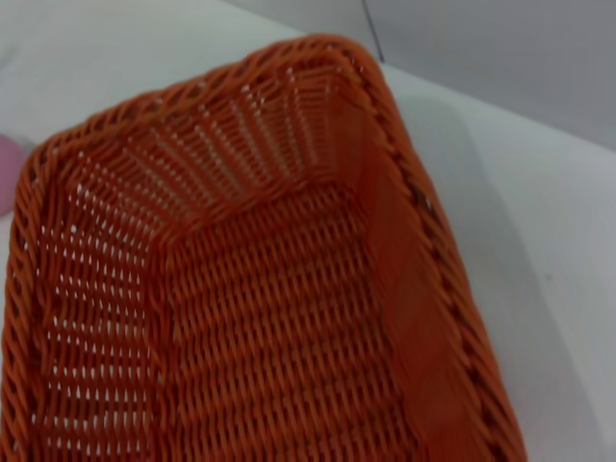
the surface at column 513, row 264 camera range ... 322mm
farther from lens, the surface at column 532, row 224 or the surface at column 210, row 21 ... the surface at column 210, row 21
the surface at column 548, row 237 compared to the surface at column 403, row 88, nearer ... the surface at column 548, row 237
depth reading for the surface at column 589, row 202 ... 324mm
